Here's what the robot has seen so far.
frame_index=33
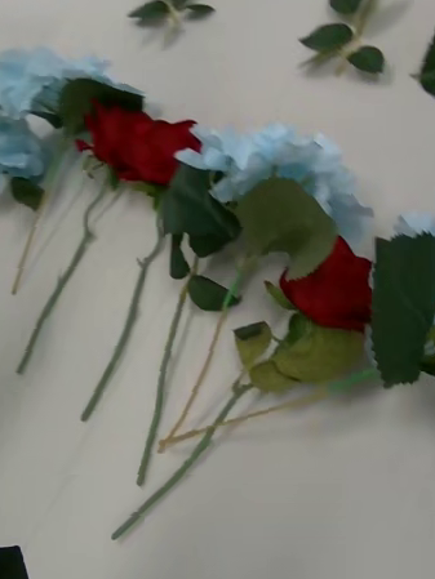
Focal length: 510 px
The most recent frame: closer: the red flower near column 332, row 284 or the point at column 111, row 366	the red flower near column 332, row 284
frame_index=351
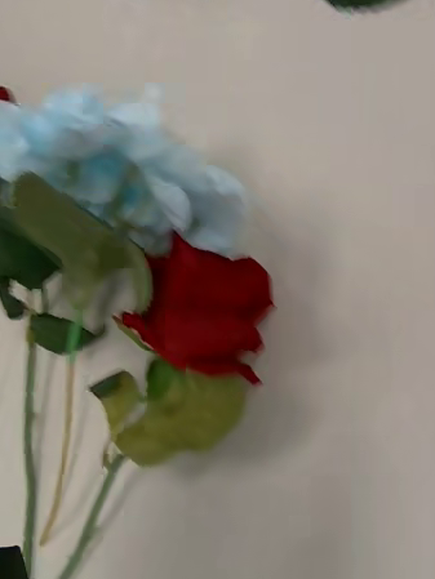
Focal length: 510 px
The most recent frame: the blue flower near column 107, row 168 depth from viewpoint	23.8 cm
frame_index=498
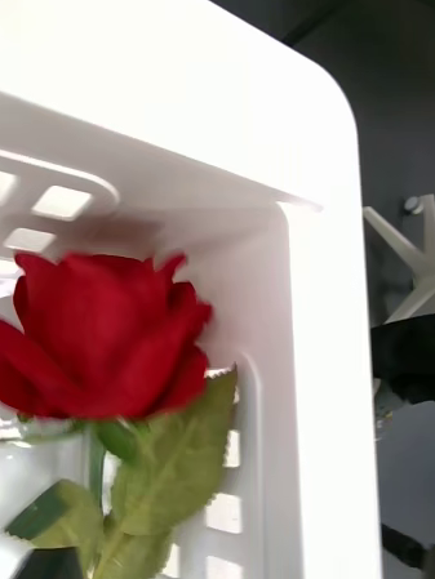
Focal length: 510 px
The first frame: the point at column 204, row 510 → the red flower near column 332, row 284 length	20.5 cm
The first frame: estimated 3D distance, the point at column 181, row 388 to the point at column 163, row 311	8.1 cm
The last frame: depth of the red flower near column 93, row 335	18.4 cm
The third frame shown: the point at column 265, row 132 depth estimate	36.1 cm
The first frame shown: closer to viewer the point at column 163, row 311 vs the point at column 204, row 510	the point at column 204, row 510
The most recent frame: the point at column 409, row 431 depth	169.4 cm
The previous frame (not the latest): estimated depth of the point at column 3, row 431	37.0 cm
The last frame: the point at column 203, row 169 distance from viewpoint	16.7 cm
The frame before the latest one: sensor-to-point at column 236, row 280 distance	25.8 cm
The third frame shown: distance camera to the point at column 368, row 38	194.5 cm
